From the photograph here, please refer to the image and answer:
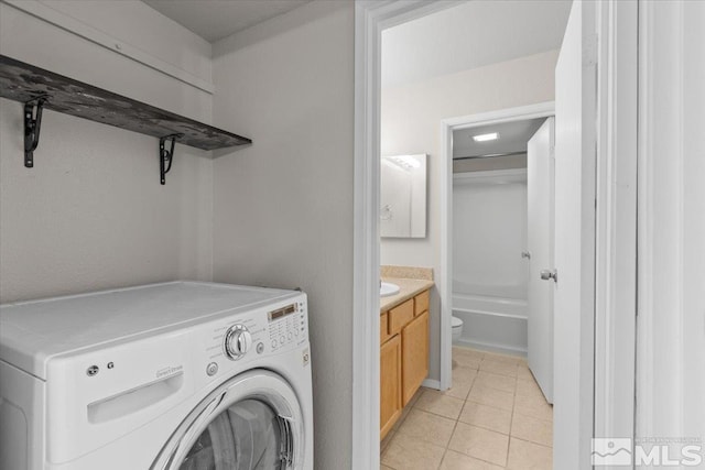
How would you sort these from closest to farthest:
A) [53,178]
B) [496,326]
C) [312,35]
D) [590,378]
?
[590,378] < [53,178] < [312,35] < [496,326]

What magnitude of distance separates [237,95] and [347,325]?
116cm

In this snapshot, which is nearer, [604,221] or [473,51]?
[604,221]

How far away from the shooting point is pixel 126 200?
1.27m

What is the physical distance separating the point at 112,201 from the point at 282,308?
2.69 feet

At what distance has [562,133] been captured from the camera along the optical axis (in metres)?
1.21

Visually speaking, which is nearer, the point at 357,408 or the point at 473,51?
the point at 357,408

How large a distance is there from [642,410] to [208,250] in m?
1.65

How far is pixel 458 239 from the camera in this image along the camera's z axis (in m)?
4.09

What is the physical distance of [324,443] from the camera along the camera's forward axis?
126cm

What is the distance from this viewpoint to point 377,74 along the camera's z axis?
1.19 m

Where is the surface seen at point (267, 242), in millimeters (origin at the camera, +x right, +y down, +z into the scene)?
(-376, 34, 1410)

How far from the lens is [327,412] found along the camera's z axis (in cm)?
126

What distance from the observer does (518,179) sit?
376 cm

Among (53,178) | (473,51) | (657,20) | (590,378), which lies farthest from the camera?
(473,51)

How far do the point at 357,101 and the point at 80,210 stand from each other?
3.49 feet

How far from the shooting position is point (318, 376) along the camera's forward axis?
1.28 meters

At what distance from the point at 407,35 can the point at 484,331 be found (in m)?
2.92

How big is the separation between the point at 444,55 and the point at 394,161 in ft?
2.76

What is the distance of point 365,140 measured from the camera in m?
1.18

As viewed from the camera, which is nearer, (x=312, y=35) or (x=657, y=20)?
(x=657, y=20)

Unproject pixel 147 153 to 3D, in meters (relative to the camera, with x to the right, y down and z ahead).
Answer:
(-0.86, -0.34, 1.34)

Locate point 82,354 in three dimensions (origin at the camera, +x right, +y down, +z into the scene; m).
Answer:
(-0.48, 0.21, 0.57)
